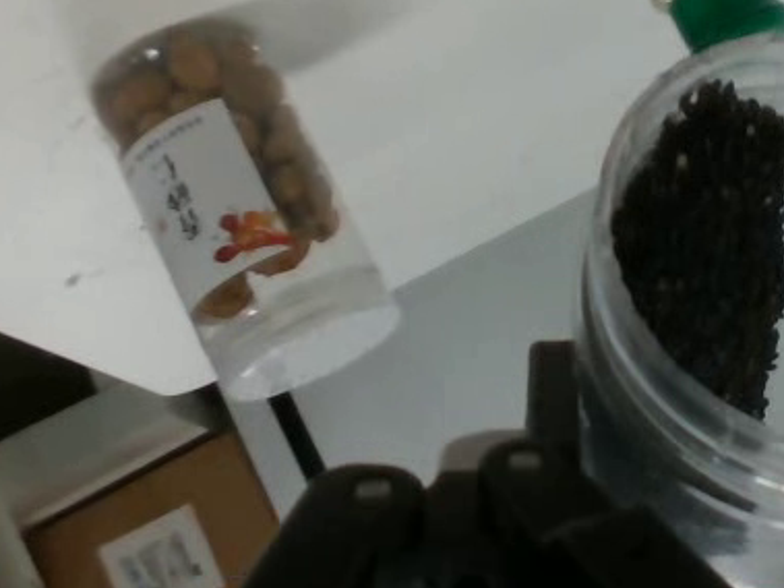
The jar located at (272,266) is roughly 6.0 cm across.
The length of the jar located at (272,266) is about 12.9 cm.
The camera sees the jar located at (272,266) at a depth of 40.4 cm.
